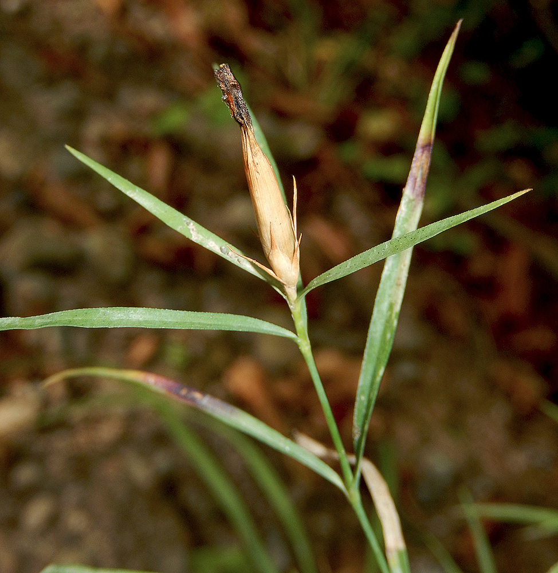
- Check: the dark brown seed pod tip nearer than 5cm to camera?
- No.
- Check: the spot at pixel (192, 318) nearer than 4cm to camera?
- No.
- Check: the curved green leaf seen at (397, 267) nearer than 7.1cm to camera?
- No.
